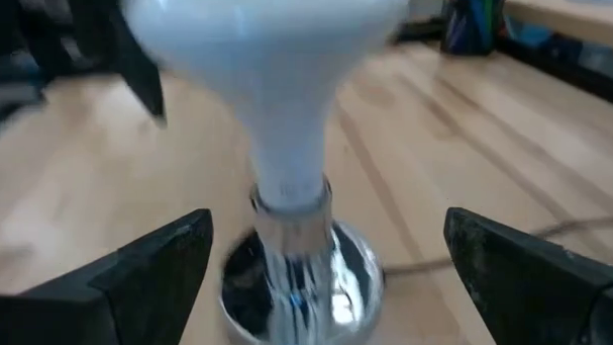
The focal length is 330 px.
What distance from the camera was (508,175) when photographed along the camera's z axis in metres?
0.284

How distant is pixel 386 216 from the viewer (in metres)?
0.254

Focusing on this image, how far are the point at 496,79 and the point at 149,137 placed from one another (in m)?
0.452

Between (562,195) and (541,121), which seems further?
(541,121)

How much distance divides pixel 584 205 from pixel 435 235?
0.402 feet

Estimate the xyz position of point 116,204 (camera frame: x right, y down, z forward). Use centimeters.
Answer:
(-16.3, 2.8, 27.6)

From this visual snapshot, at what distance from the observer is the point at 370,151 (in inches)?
12.70

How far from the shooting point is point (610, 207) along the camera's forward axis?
24.9 cm

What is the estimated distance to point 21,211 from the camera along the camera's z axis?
0.898 ft

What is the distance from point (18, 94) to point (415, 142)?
56.7 cm

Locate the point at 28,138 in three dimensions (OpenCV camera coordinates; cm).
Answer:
(-32.7, -4.0, 37.6)

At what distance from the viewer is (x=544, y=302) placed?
0.071 meters

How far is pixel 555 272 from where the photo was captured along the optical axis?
6.8 cm

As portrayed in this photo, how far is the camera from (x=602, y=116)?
13.93 inches

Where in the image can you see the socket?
(298, 282)

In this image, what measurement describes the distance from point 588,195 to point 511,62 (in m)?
0.310

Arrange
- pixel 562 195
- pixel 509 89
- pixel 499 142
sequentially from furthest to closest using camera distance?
pixel 509 89
pixel 499 142
pixel 562 195

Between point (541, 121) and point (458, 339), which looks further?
point (541, 121)
